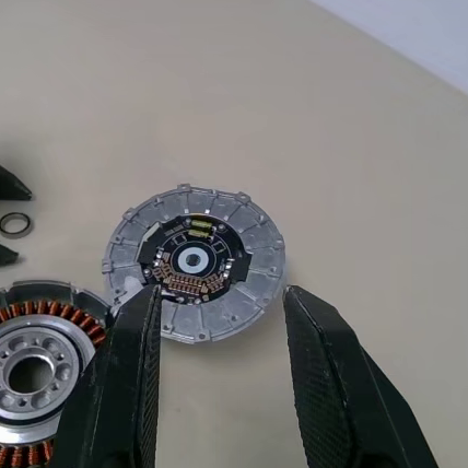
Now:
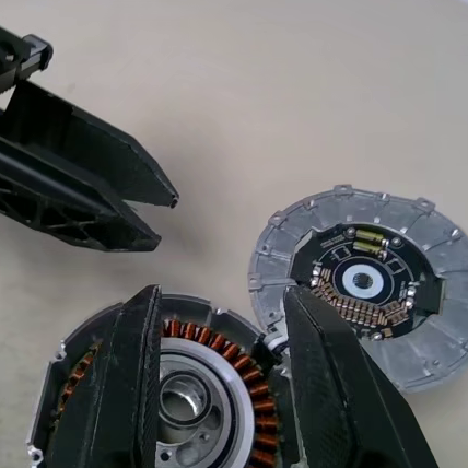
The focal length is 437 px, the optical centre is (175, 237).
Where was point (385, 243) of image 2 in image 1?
[213, 229]
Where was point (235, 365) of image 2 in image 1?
[88, 333]
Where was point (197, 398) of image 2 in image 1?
[53, 359]
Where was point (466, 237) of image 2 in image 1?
[270, 221]
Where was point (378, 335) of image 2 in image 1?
[199, 300]
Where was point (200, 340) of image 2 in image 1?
[62, 315]
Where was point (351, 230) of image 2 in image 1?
[188, 220]
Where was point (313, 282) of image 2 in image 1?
[155, 264]
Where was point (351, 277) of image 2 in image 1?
[185, 257]
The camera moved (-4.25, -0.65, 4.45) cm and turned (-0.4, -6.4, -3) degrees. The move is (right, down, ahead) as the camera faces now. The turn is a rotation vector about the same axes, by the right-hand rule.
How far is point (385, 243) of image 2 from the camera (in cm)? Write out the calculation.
Same point in image 1: (213, 229)
Lens distortion: small
Without the rotation = (213, 229) rotated by (0.4, 6.4, 3) degrees = (263, 229)
Disparity in x = 263 - 385 = -122 px
Pixels from centre = 263 - 175 = 88 px
Depth = (focal length × move right - pixels from centre × move ahead) / disparity = (437 × (-4.25) - 88 × 4.45) / (-122) = (-1857.25 - 391.6) / (-122) = -2248.85 / (-122) = 18.4 cm
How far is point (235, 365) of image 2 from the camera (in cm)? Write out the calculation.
Same point in image 1: (88, 333)
Lens distortion: small
Without the rotation = (88, 333) rotated by (0.4, 6.4, 3) degrees = (133, 325)
Disparity in x = 133 - 235 = -102 px
Pixels from centre = 133 - 175 = -42 px
Depth = (focal length × move right - pixels from centre × move ahead) / disparity = (437 × (-4.25) - (-42) × 4.45) / (-102) = (-1857.25 - (-186.9)) / (-102) = -1670.35 / (-102) = 16.4 cm
